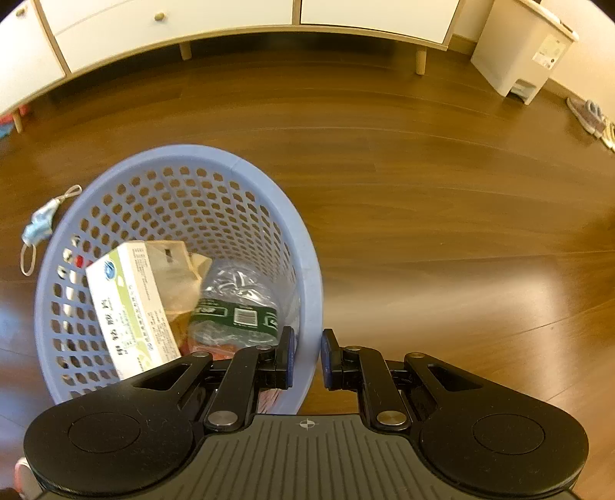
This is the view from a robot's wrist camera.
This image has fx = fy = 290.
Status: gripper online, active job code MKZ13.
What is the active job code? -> The active job code is MKZ13.
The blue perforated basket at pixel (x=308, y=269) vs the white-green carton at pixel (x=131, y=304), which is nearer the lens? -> blue perforated basket
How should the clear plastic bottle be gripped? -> Grip it gently around its body, since thin plastic crumples easily.
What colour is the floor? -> The floor is brown.
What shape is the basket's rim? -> The basket's rim is round.
